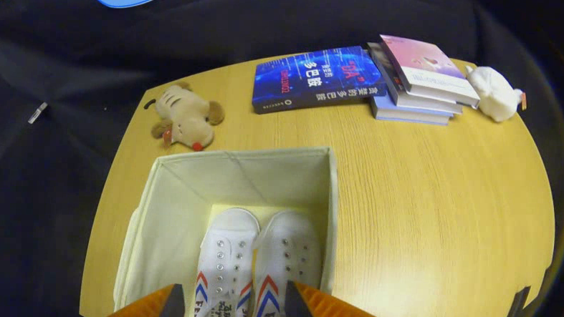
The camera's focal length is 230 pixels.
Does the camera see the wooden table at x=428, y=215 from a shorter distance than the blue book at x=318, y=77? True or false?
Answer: True.
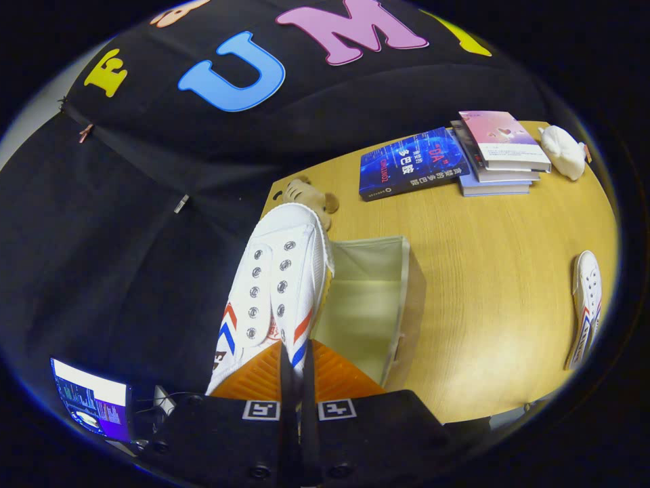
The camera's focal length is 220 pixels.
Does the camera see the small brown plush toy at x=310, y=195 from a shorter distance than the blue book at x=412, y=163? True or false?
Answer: False.
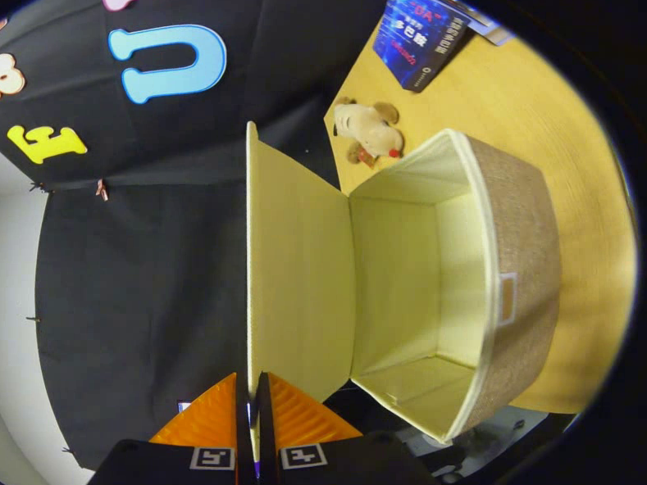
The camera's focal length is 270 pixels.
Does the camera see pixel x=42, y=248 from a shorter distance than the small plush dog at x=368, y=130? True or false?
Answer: False.
